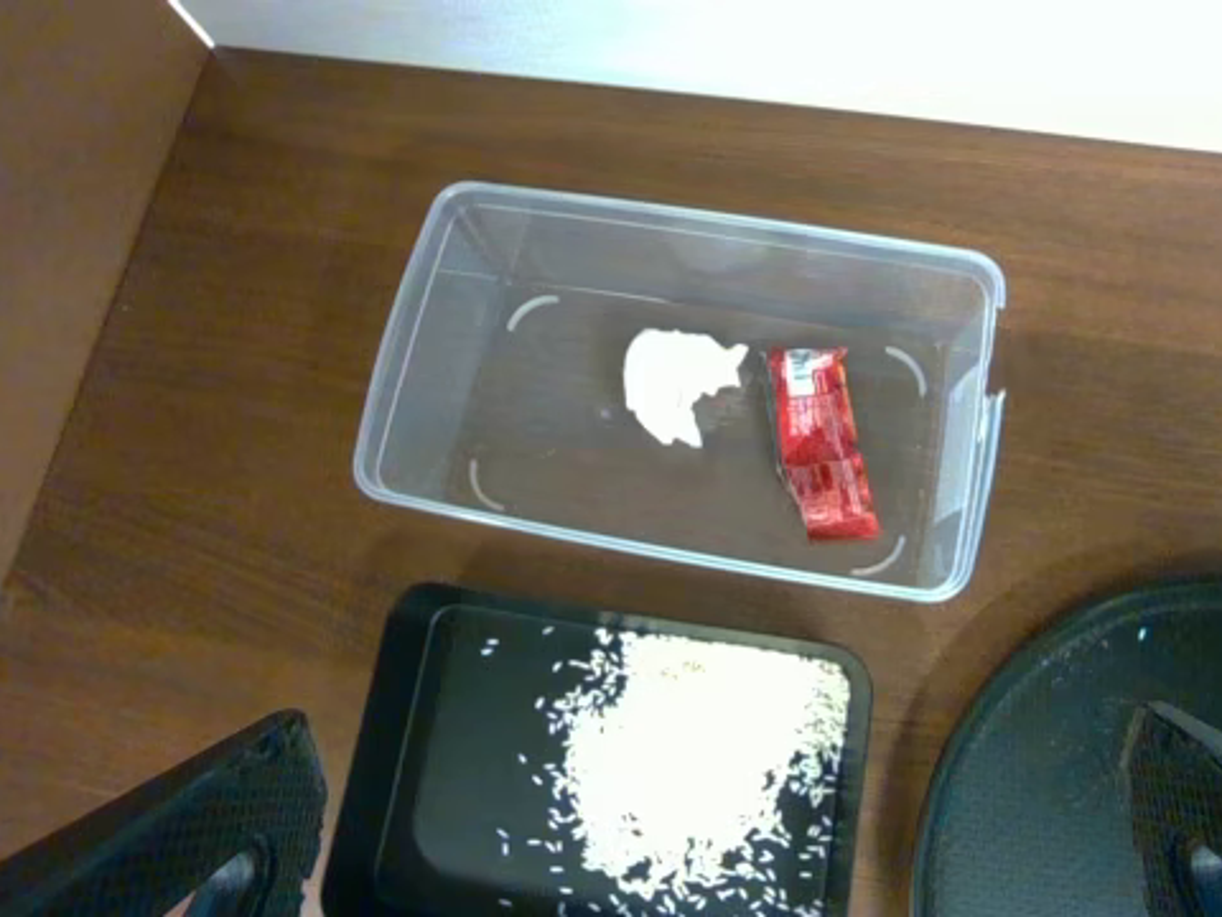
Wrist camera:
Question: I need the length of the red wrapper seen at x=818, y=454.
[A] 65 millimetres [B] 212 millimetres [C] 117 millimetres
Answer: [C]

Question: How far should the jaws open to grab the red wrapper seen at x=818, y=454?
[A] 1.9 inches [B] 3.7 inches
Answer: [A]

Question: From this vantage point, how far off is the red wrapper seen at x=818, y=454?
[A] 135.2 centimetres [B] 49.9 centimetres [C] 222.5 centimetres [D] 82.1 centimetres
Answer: [B]

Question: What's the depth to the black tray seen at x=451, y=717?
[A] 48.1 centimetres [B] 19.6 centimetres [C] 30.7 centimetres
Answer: [A]

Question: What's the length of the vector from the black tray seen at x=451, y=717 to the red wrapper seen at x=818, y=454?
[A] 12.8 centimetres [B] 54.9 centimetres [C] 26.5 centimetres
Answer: [C]

